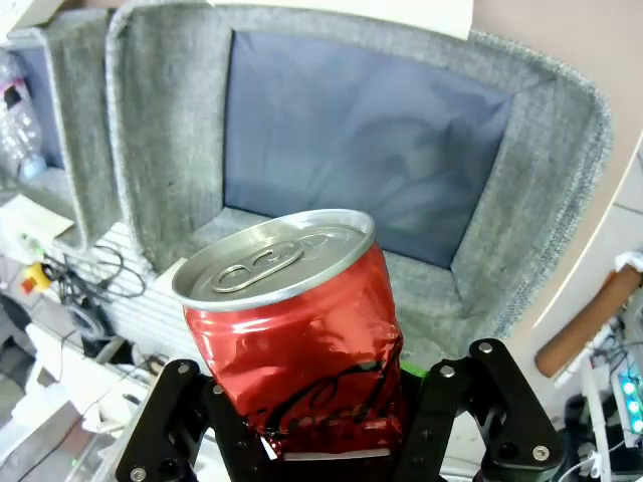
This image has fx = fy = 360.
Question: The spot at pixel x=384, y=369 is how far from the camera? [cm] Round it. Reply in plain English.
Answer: About 10 cm.

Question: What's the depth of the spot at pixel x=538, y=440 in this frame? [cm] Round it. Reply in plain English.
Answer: About 7 cm.

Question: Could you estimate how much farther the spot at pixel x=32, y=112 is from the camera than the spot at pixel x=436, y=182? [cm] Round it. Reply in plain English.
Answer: That's about 6 cm.

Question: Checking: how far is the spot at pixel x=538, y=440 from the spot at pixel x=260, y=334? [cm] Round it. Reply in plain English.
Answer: I get 8 cm.

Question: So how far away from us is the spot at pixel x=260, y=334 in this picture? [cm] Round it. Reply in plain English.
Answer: That's 9 cm.

